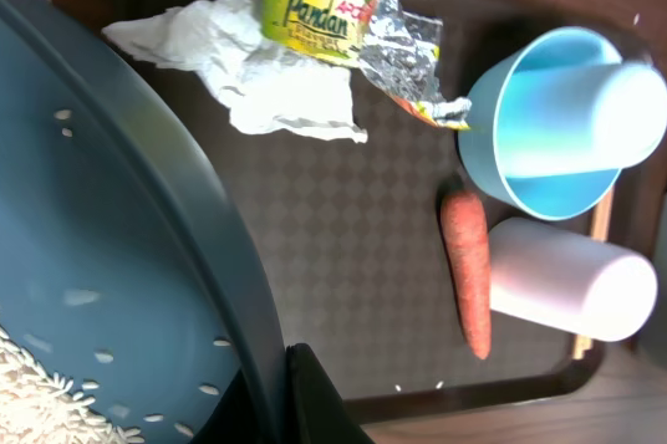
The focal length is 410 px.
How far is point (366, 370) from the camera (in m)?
0.293
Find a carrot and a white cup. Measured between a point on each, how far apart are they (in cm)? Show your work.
Carrot: at (464, 228), depth ~ 27.1 cm
White cup: at (573, 282), depth ~ 24.4 cm
Difference across the image ~ 6.4 cm
Depth difference = 27.1 - 24.4 = 2.7 cm
Total distance = sqrt(difference across the image**2 + depth difference**2) = sqrt(6.4**2 + 2.7**2) = 6.9 cm
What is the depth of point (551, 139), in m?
0.235
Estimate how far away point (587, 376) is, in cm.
35.5
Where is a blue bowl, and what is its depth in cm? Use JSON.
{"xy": [555, 197], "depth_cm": 28.1}
